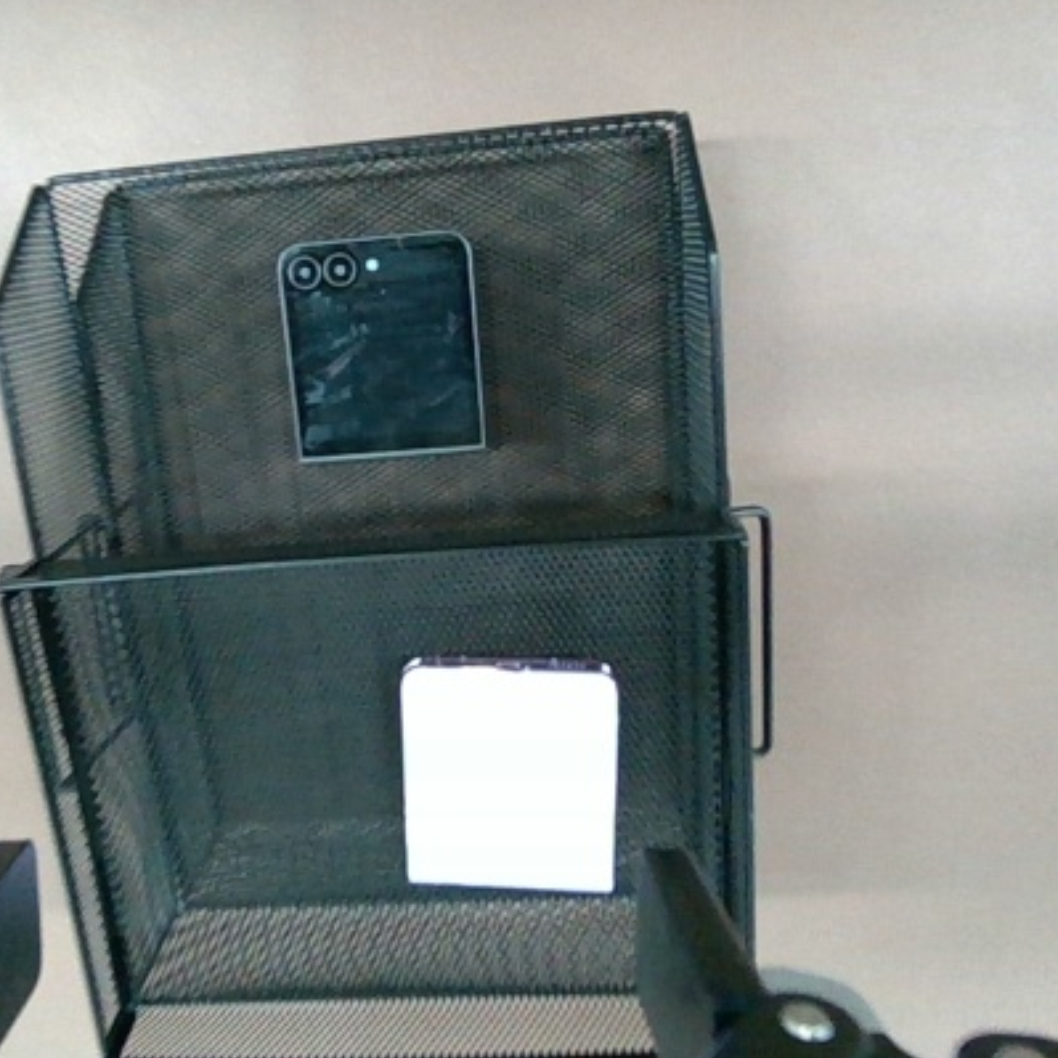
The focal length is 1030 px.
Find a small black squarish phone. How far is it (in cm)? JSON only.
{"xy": [383, 311], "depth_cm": 38.0}
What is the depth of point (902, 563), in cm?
46.9
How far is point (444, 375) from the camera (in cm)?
38.4
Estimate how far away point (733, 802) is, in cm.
35.9
